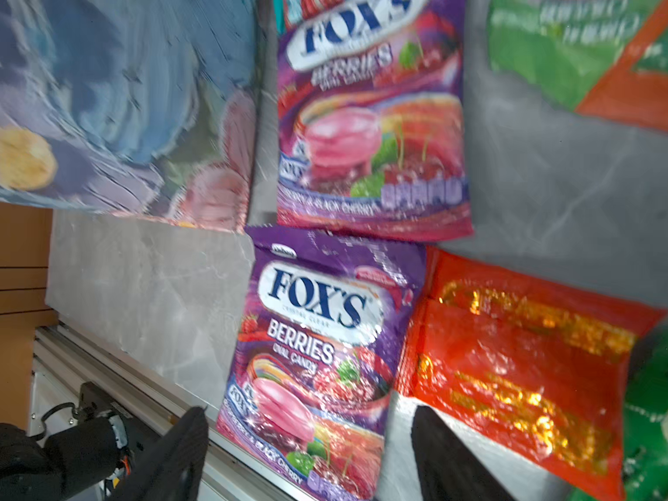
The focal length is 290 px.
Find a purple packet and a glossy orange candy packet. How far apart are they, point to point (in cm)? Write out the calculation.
Purple packet: pixel (333, 289), depth ≈ 18.8 cm
Glossy orange candy packet: pixel (520, 346), depth ≈ 13.8 cm
Offset in the image plane ≈ 8.5 cm
Depth offset = 18.8 − 13.8 = 5.0 cm
Distance = √(offset in the image plane² + depth offset²) = √(8.5² + 5.0²) = 9.9 cm
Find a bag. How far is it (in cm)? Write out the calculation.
Location: (371, 60)
Opposite edges: (279, 120), (463, 120)
Size in the image = 463 − 279 = 184 px
True size ≈ 11.7 cm
Depth = focal length × true size / size in the image = 290 × 11.7 / 184 = 18.4 cm
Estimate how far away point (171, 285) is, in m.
0.316
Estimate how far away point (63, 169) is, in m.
0.141
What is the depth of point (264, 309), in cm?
21.8
